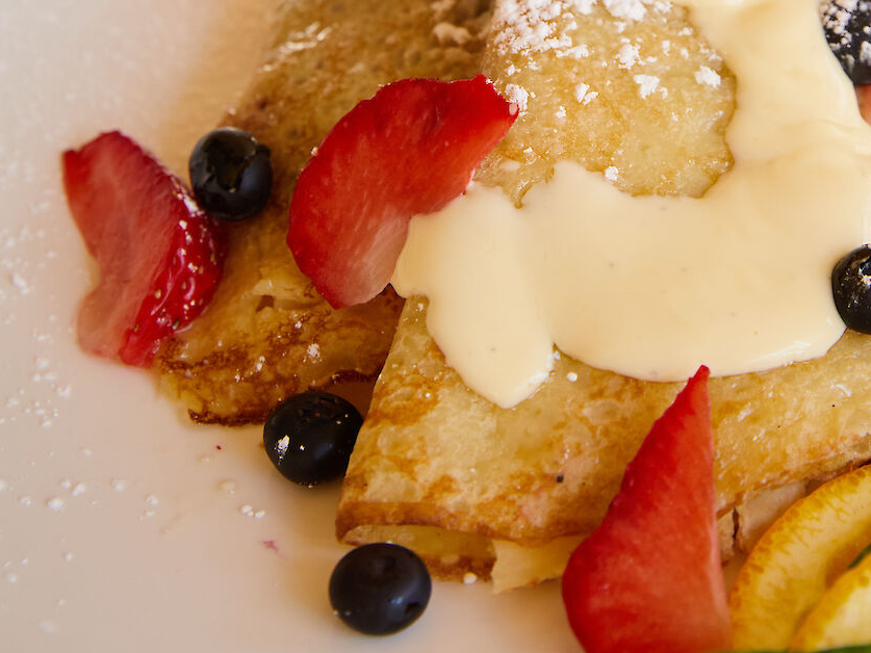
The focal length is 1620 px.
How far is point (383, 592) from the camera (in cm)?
21.4
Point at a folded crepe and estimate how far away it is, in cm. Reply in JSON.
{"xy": [679, 149], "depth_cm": 24.2}
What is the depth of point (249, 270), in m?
0.26
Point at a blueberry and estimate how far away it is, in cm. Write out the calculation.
Pixel: (379, 589)
Endpoints: (328, 596), (431, 581)
Apparent span = √((431 - 328)² + (596 - 581)²) = 104 px
Real span ≈ 1.4 cm
Distance from the camera = focal length × real span / apparent span = 1620 × 1.4 / 104 = 21.8 cm
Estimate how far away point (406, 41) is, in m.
0.28
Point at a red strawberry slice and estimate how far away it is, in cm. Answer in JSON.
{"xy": [655, 558], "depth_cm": 20.7}
